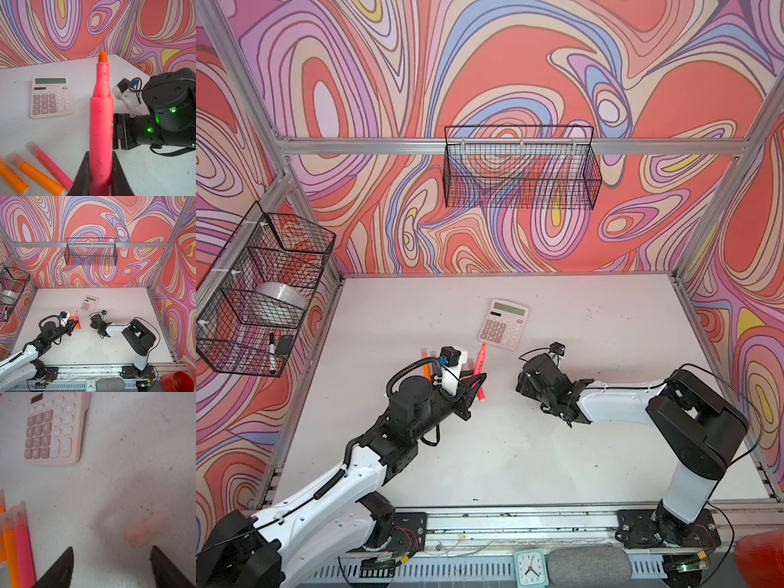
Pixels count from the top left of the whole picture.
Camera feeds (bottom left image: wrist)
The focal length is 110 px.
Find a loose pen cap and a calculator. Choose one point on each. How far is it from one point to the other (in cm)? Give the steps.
Loose pen cap: pixel (145, 529), depth ≈ 10.3 cm
Calculator: pixel (55, 429), depth ≈ 15.2 cm
Offset in the image plane ≈ 15.7 cm
Depth offset = 15.2 - 10.3 = 4.9 cm
Total distance = sqrt(offset in the image plane^2 + depth offset^2) = sqrt(15.7^2 + 4.9^2) = 16.4 cm
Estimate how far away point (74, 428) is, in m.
0.139
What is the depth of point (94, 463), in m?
0.138
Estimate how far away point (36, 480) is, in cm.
18.3
